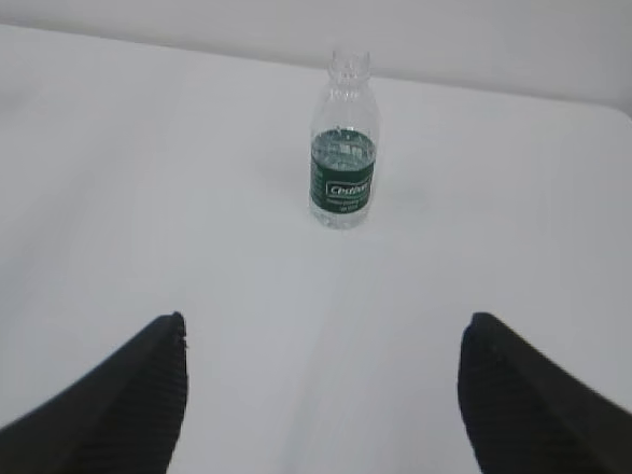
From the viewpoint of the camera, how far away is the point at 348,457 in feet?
1.197

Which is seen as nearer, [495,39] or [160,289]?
[160,289]

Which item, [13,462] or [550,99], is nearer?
[13,462]

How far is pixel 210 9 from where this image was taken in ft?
2.245

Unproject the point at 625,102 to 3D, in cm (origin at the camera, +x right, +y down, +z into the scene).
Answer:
(38.3, -16.6, 64.8)

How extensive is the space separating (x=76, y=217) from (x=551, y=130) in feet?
1.709

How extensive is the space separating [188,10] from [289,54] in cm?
14.1

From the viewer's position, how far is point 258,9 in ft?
2.194

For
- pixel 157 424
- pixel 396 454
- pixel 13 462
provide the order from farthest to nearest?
pixel 396 454, pixel 157 424, pixel 13 462

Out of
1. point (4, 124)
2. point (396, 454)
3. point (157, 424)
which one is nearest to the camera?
point (157, 424)

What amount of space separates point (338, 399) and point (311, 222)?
17.9 cm

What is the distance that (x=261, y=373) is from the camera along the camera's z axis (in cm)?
40.6

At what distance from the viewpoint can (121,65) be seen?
0.682 metres

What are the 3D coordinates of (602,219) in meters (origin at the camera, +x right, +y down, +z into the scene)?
(0.281, -0.018, 0.516)

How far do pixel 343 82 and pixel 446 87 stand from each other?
30.2 cm

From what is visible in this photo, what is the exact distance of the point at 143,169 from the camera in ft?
1.823

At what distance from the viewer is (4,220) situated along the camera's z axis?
1.664 ft

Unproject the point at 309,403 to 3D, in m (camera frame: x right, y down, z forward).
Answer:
(-0.005, 0.121, 0.390)

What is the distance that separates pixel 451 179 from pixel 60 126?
0.437 metres

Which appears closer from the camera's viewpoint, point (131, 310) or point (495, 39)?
point (131, 310)

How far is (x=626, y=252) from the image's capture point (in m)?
0.488

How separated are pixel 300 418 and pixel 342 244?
0.169 metres

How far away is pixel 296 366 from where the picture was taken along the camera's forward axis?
0.410 m
